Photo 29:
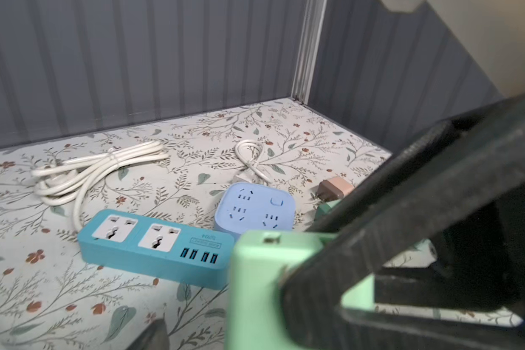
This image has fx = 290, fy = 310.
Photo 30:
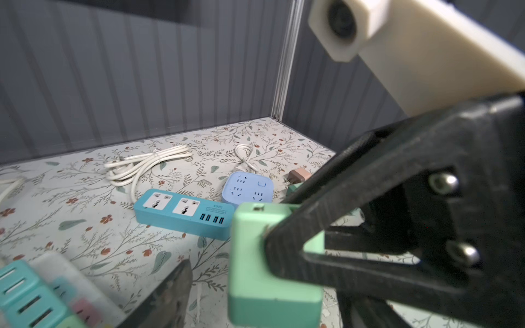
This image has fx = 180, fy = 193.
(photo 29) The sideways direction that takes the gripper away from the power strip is right.
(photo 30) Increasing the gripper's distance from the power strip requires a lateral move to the right.
